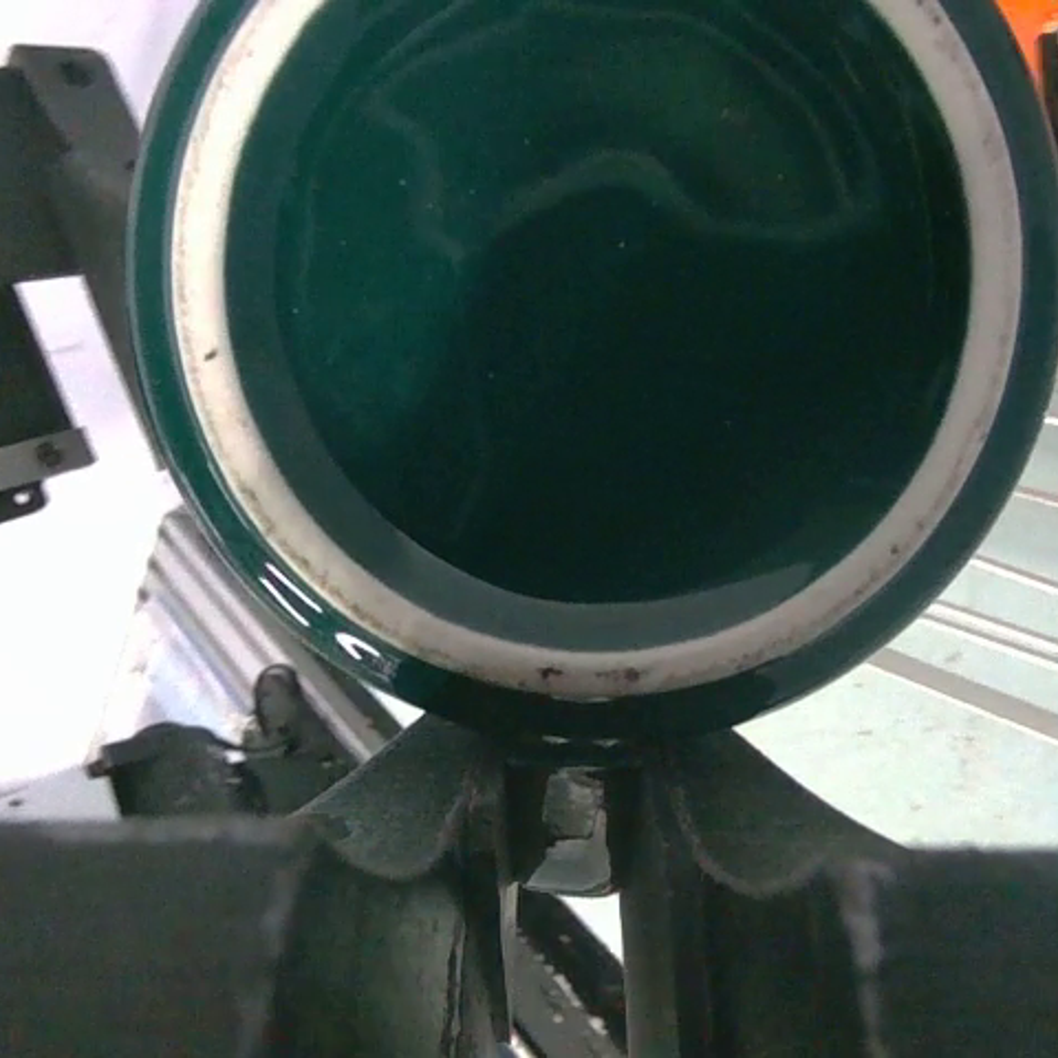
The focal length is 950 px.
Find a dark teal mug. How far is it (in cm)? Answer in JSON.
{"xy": [598, 292], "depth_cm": 9.4}
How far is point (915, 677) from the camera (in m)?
0.385
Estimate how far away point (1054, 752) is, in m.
0.350
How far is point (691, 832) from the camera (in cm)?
7.0
